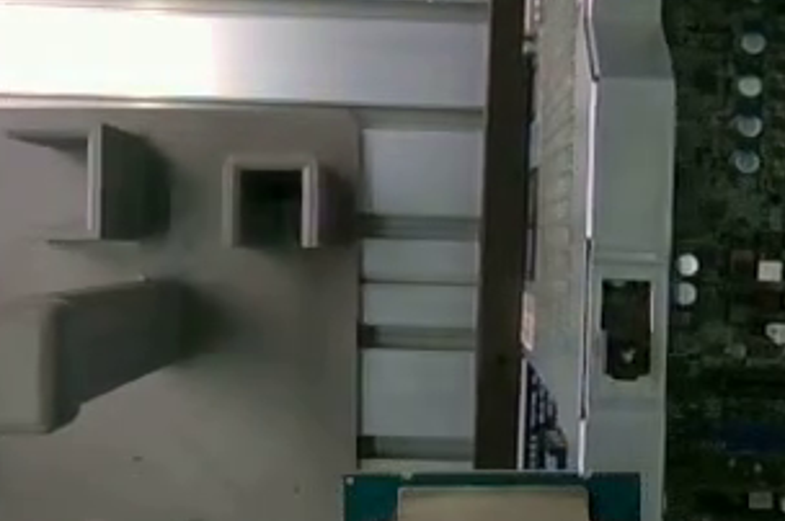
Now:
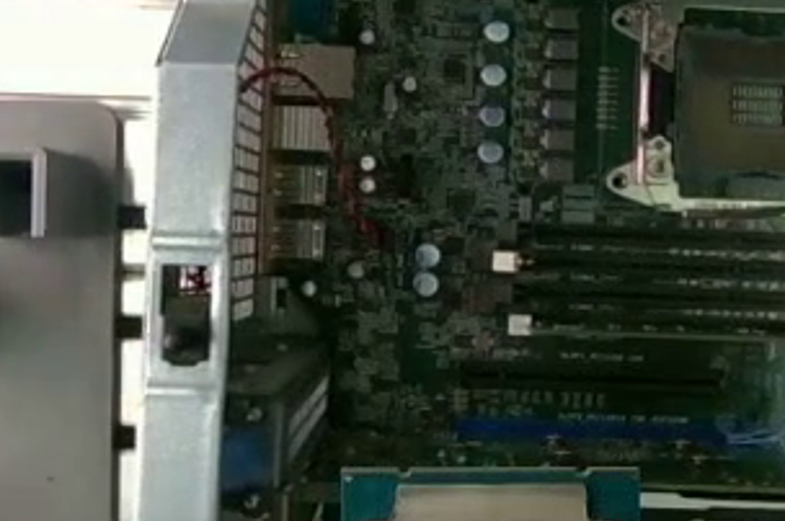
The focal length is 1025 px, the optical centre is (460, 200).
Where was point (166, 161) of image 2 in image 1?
[601, 176]
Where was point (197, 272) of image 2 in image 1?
[641, 287]
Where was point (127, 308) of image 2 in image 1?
[368, 317]
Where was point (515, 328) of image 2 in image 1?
[769, 337]
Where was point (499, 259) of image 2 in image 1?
[764, 268]
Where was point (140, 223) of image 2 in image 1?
[382, 231]
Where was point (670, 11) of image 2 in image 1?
out of view
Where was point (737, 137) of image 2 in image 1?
out of view
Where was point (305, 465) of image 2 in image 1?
hidden
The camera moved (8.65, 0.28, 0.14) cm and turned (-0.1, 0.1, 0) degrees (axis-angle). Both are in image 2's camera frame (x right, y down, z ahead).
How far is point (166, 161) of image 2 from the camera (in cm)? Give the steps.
Match in image 1: (601, 176)
Lens distortion: small
Without the rotation = (601, 176) rotated by (0.1, -0.1, 0) degrees = (599, 174)
Disparity in x = 599 - 166 = 433 px
Pixels from centre = 599 - 460 = 139 px
Depth = (focal length * move right - pixels from centre * move ahead) / disparity = (1025 * 8.65 - 139 * 0.14) / 433 = (8866.25 - 19.46) / 433 = 8846.79 / 433 = 20.4 cm
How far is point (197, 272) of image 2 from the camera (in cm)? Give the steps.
Match in image 1: (641, 287)
Lens distortion: small
Without the rotation = (641, 287) rotated by (0.1, -0.1, 0) degrees = (639, 285)
Disparity in x = 639 - 197 = 442 px
Pixels from centre = 639 - 460 = 179 px
Depth = (focal length * move right - pixels from centre * move ahead) / disparity = (1025 * 8.65 - 179 * 0.14) / 442 = (8866.25 - 25.06) / 442 = 8841.19 / 442 = 20.0 cm
